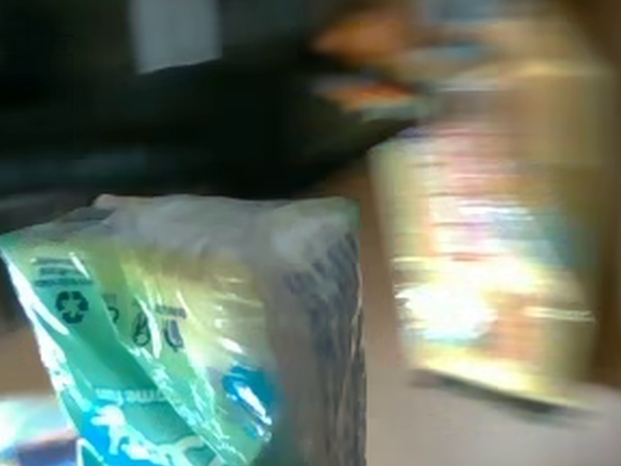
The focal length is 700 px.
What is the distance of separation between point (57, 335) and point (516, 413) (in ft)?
0.979

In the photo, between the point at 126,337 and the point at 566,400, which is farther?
the point at 566,400

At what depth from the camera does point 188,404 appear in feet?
0.310

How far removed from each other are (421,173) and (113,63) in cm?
15.9

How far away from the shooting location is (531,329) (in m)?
0.296

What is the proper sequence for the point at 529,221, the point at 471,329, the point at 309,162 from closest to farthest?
the point at 309,162 < the point at 529,221 < the point at 471,329

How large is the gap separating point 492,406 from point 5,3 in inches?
11.62

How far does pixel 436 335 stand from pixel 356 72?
15.5cm

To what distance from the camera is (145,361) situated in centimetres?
9.5

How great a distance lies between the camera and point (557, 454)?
0.323 m

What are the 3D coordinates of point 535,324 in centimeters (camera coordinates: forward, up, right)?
(29.6, -3.9, 9.5)

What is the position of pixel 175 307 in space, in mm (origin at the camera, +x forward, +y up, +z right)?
(91, -10, -18)

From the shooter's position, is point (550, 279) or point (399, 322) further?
point (399, 322)

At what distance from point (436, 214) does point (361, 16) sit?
13.0cm

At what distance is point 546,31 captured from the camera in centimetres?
29.4

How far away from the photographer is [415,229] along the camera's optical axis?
0.374 m

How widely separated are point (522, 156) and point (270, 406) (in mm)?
235

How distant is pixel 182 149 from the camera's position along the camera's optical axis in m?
0.276

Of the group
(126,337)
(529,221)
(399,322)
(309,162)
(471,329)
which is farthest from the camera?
(399,322)

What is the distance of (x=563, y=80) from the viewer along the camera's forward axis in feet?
0.969

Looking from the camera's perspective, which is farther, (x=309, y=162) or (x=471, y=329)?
(x=471, y=329)

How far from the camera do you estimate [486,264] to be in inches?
12.60

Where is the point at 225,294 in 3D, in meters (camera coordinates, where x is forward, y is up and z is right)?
(0.087, -0.008, -0.011)
